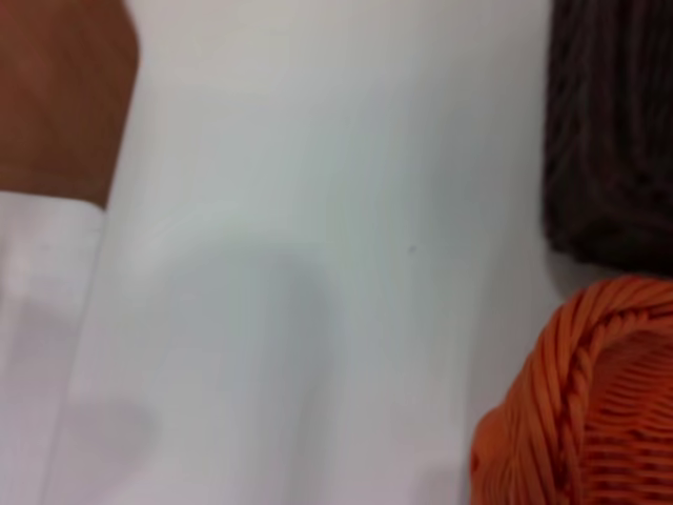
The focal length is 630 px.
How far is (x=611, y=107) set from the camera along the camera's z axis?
0.204 metres

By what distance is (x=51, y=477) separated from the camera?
9.68 inches

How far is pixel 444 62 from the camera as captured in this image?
0.311m

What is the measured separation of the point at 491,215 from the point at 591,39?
0.099 metres

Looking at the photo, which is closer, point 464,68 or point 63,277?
point 63,277

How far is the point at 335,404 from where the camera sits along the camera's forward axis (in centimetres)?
26.7

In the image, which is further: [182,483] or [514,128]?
[514,128]

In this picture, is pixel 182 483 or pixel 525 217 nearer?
pixel 182 483

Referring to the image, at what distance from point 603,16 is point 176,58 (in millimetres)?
181

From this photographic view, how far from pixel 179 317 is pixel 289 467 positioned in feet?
0.251

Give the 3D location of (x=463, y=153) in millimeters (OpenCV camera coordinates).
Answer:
(57, -48, 302)

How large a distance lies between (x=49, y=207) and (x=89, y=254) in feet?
0.083

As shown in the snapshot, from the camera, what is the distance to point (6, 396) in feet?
0.817

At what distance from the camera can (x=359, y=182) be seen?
291mm

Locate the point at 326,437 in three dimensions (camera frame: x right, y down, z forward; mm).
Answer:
(-7, 76, 264)

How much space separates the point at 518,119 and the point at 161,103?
0.168 metres

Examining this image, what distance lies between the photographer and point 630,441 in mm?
262

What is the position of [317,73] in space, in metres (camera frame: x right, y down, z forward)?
(-0.013, -0.085, 0.300)

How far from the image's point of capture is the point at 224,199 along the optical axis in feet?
0.920

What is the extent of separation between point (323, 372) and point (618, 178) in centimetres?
13.9

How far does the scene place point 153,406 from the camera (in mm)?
257
